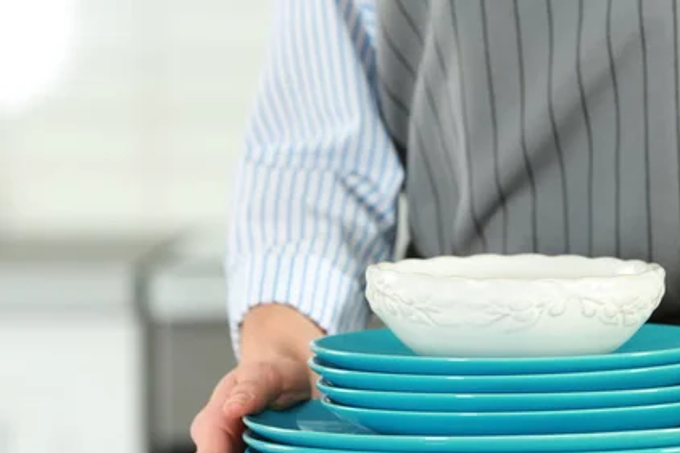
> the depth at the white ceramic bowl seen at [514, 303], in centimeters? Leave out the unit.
114.8
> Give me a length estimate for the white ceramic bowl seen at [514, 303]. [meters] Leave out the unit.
0.151
